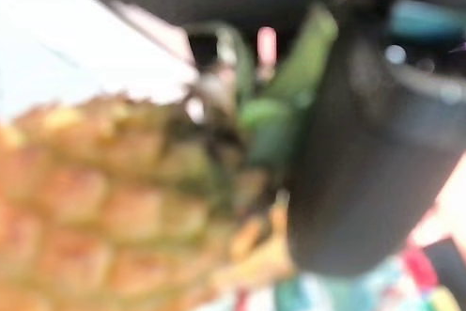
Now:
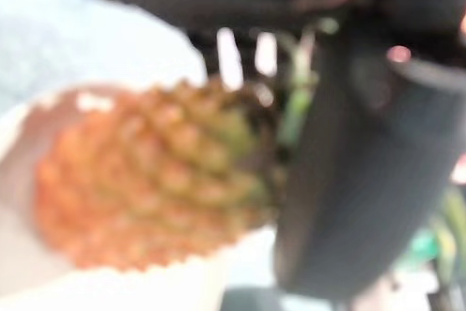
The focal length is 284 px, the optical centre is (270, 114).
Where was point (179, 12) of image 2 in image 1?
on the gripper
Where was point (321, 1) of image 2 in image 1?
on the gripper
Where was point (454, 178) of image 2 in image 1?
on the gripper
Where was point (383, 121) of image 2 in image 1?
on the gripper
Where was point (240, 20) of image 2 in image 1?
on the gripper
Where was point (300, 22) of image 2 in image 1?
on the gripper
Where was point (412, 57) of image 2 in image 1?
on the gripper
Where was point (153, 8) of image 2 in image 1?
on the gripper
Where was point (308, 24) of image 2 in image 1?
on the gripper
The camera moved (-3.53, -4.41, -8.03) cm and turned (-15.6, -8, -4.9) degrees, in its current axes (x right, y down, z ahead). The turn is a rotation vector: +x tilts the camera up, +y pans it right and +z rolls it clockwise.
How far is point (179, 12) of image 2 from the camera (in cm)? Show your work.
Same point in image 1: it moves with the camera, so can't triangulate
Estimated depth ~ 6.5 cm
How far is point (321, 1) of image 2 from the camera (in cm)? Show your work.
Same point in image 1: it moves with the camera, so can't triangulate
Estimated depth ~ 5.7 cm
